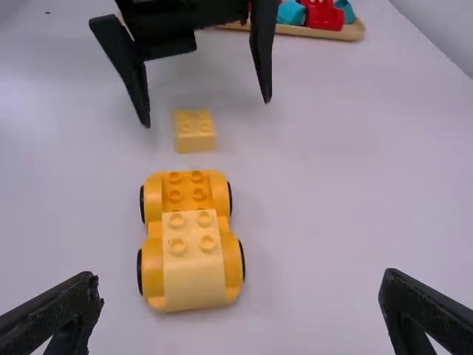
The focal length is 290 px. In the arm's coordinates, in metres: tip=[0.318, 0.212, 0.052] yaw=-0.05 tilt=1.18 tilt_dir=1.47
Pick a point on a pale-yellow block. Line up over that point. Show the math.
Pale-yellow block: at (193, 257)
Where the gripper would land: (218, 347)
Offset right in the picture ≈ -0.019 m
Offset up in the picture ≈ 0.035 m
Picture right, in the arm's axes = (cos(yaw), sin(yaw)) = (cos(-0.05), sin(-0.05)) = (0.999, -0.050)
Picture up, in the arm's axes = (-sin(yaw), cos(yaw)) = (0.050, 0.999)
Move = offset right × picture right + offset up × picture up = -0.019 × (0.999, -0.050) + 0.035 × (0.050, 0.999) = (-0.017, 0.036) m
Goal = tip + move = (0.318, 0.212) + (-0.017, 0.036) = (0.301, 0.248) m
Distance to move = √((-0.017)² + 0.036²) = 0.040 m
Lined up before the move (within 0.02 m)? 0.040 ≥ 0.02, so no
